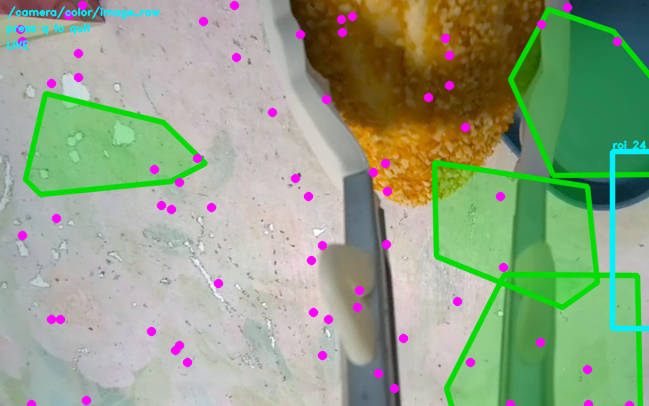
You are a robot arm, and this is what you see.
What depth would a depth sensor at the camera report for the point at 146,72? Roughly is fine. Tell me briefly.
It's 289 mm away.
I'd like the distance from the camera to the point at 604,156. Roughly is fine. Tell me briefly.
Its depth is about 185 mm.
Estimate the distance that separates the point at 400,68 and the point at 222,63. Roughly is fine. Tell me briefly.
It comes to 180 mm.
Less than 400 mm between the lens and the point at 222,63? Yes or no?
yes
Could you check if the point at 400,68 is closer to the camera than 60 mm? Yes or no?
no
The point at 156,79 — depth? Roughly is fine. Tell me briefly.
Somewhere near 288 mm.
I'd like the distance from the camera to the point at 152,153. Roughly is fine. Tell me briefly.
Maybe 304 mm.
